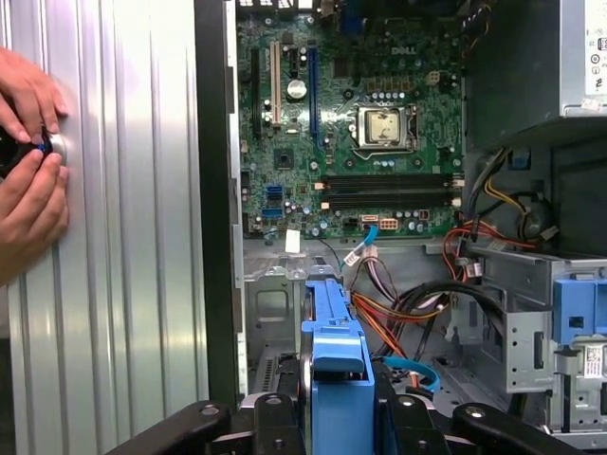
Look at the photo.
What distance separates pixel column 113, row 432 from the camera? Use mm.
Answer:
429 millimeters
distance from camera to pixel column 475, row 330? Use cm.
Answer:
37.6 centimeters
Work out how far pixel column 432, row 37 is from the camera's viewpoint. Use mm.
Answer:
400 millimeters
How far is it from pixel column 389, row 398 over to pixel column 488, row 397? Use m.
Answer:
0.304 meters
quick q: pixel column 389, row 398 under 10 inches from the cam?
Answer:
yes
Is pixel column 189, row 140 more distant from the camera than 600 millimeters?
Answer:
no
